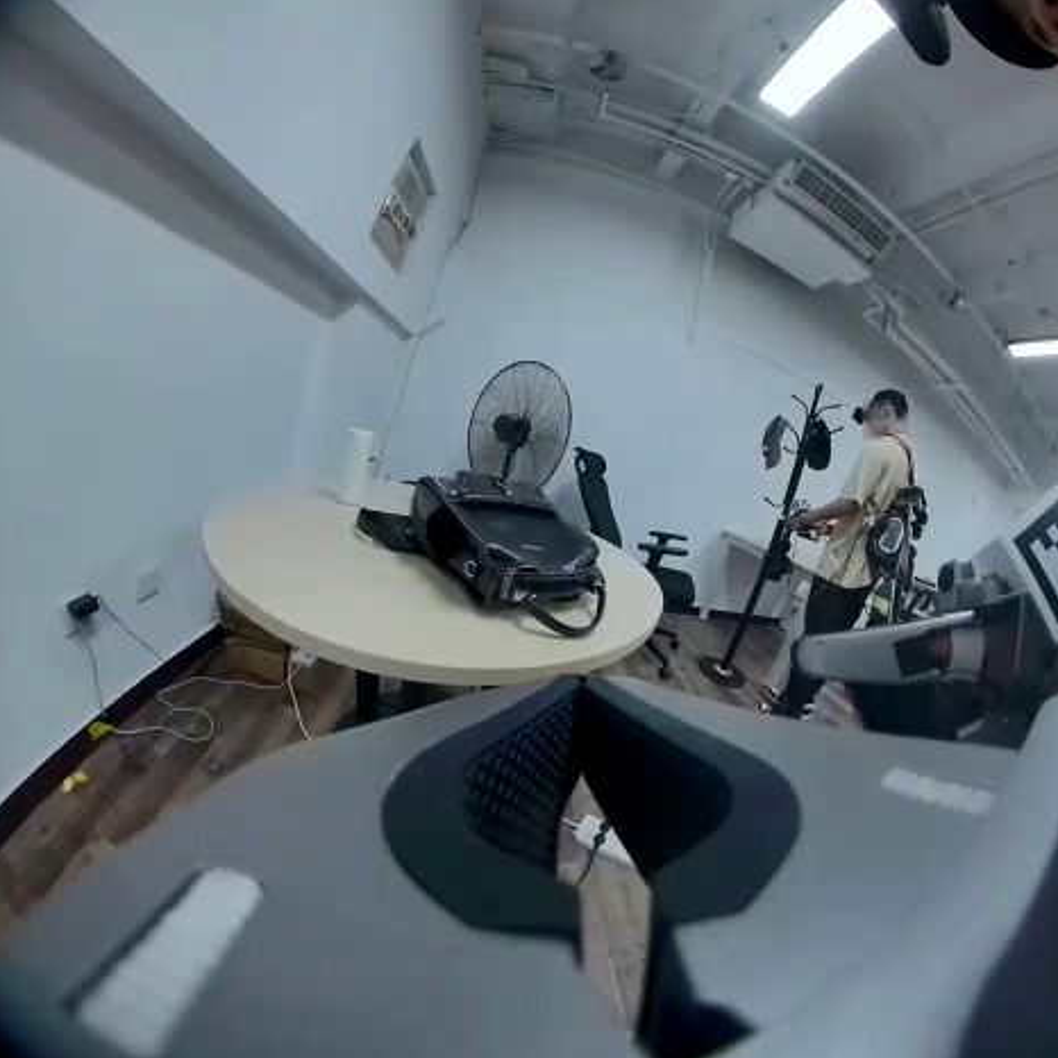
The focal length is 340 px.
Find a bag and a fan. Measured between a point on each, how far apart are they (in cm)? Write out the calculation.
Bag: at (530, 557), depth: about 47.4 cm
Fan: at (518, 427), depth: about 174.9 cm
Gap across the image: about 57.4 cm
Depth gap = 174.9 - 47.4 = 127.5 cm
Distance = sqrt(gap across the image^2 + depth gap^2) = sqrt(57.4^2 + 127.5^2) = 139.8 cm
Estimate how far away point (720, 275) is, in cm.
207.9
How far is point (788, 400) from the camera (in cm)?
231.6
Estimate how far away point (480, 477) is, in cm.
57.9
